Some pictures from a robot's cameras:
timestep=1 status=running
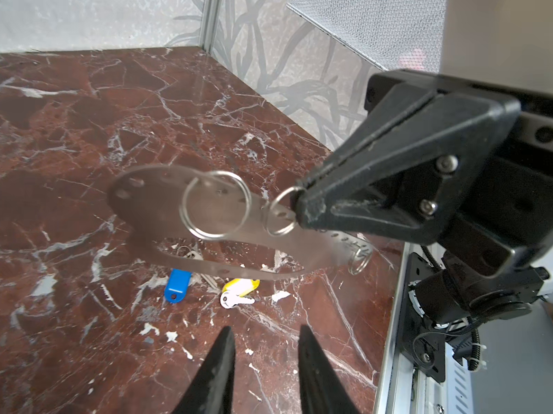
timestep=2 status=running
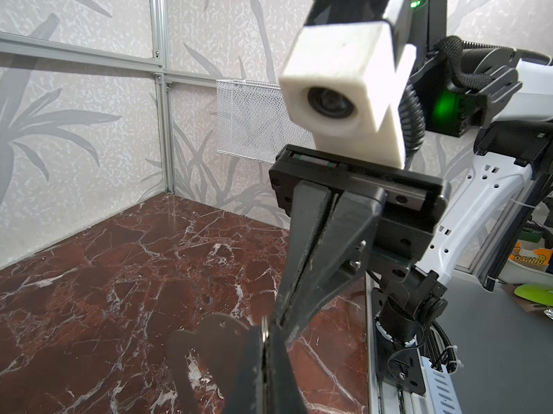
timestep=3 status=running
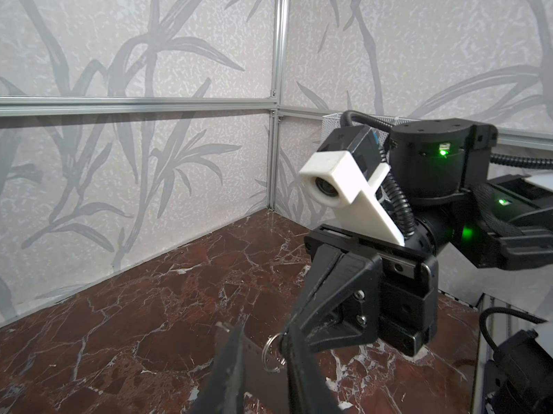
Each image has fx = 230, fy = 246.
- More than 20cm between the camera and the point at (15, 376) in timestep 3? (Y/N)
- Y
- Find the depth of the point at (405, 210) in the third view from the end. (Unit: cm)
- approximately 12.2cm
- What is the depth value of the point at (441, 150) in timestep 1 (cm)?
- approximately 9.3cm
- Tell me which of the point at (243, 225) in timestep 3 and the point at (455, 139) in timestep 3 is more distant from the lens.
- the point at (243, 225) in timestep 3
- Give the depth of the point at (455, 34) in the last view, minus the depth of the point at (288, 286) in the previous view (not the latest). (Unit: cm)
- 41.1cm
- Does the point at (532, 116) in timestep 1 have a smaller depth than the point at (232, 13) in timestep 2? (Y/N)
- Y
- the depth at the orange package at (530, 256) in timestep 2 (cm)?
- approximately 60.1cm
